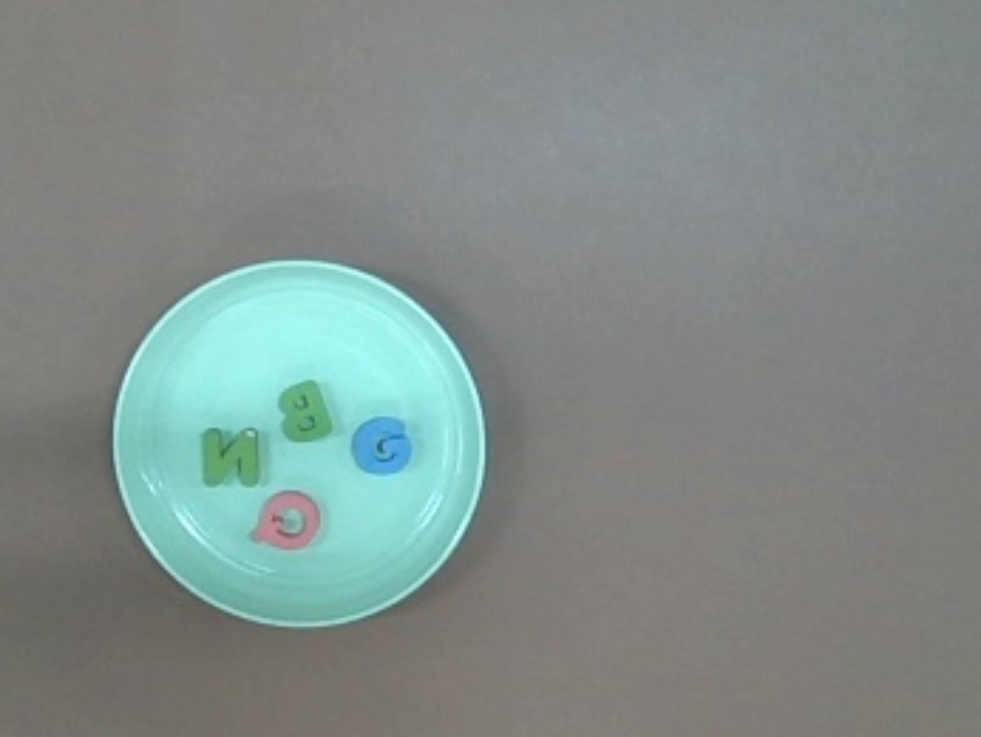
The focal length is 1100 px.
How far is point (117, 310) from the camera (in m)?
0.601
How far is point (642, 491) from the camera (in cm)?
60.8
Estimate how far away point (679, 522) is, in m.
0.610
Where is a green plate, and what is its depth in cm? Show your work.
Position in the image: (299, 423)
Endpoints: (114, 443), (483, 443)
Size in pixels = 483 - 114 = 369 px
Actual size ~ 19.7 cm
Depth = focal length * actual size / size in pixels = 1100 * 19.7 / 369 = 58.7 cm
